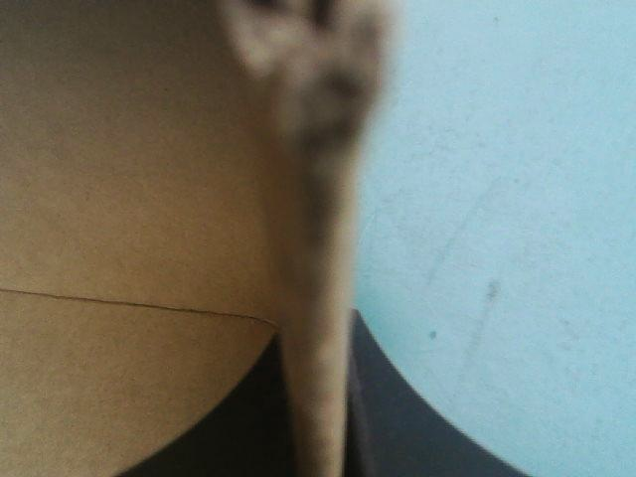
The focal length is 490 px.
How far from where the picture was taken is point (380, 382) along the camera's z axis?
0.09 meters

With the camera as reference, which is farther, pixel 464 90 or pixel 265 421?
pixel 464 90

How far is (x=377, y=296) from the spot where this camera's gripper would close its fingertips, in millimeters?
131

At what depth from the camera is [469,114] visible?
0.26m

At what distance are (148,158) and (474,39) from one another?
0.18 metres

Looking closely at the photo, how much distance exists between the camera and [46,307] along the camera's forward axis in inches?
7.84

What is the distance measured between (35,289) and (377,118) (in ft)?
0.58

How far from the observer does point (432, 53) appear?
0.26 meters

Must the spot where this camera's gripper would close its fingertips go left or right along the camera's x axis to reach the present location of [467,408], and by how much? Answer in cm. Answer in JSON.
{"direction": "right", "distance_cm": 7.3}

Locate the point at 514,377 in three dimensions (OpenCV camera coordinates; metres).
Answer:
(0.098, 0.080, 0.245)

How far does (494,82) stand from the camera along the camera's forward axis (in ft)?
0.85

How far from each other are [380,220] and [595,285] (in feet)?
0.37

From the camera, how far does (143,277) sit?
7.65 inches

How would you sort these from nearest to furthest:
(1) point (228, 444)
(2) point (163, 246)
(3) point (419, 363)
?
(1) point (228, 444) → (2) point (163, 246) → (3) point (419, 363)

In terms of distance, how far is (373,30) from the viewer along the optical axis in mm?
263

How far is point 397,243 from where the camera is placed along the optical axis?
252mm

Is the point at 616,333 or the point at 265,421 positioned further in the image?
the point at 616,333

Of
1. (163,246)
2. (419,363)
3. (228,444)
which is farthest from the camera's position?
(419,363)

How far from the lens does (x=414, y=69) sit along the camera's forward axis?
0.26 m

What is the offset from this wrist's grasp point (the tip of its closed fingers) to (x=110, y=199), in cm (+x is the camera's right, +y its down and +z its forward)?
(-7.9, -3.8, 6.4)

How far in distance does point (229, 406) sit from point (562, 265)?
0.22m

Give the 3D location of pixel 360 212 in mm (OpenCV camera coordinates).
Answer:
(22, -2, 254)

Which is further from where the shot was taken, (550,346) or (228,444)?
(550,346)

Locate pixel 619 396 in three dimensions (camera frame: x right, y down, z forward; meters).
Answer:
(0.149, 0.089, 0.244)

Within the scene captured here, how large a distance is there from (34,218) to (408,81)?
186mm

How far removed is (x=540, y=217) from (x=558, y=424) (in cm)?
10.2

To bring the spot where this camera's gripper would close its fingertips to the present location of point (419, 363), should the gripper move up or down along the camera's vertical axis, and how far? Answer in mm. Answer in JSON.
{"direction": "down", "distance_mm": 42}
